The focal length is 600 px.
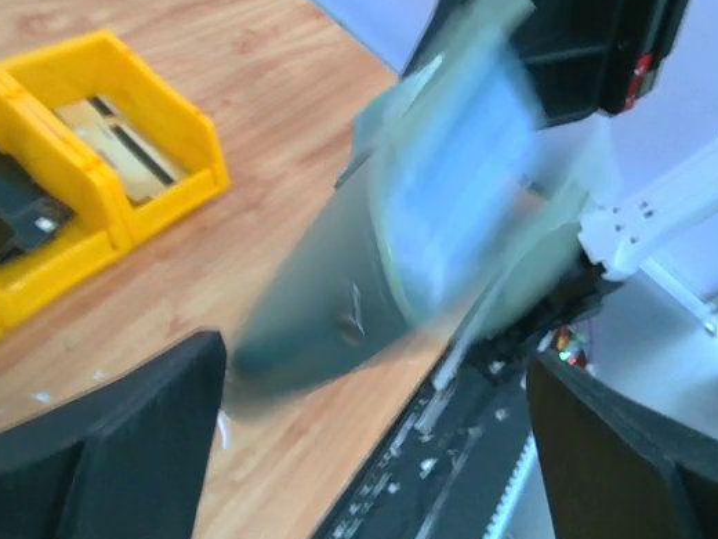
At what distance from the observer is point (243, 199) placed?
0.627 meters

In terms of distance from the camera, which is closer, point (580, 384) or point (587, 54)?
point (580, 384)

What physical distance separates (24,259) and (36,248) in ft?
0.051

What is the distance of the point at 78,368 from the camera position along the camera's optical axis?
18.63 inches

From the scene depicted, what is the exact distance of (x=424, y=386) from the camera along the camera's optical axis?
0.597m

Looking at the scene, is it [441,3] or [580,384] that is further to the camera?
[441,3]

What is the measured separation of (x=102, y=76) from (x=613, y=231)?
516 millimetres

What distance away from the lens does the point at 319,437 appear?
1.715ft

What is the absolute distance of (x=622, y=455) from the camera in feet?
0.280

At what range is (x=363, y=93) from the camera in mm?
806

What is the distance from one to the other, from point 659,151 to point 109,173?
0.698m

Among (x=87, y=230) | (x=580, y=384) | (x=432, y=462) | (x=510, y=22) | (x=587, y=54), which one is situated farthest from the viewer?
(x=432, y=462)

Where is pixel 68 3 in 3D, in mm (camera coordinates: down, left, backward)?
(-295, 323, -673)

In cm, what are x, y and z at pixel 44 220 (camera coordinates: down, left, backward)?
(-4.0, 25.9, -50.0)

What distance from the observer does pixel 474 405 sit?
604 mm

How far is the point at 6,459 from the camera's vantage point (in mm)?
75

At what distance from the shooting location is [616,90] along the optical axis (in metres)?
0.200

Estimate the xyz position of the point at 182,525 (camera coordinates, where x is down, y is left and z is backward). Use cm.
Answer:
(4.9, 3.3, -11.3)

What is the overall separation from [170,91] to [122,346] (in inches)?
9.34

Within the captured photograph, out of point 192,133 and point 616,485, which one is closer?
point 616,485

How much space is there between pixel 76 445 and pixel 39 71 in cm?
54.6

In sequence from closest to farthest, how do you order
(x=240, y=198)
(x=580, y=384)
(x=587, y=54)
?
1. (x=580, y=384)
2. (x=587, y=54)
3. (x=240, y=198)

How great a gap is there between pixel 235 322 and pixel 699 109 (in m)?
0.638
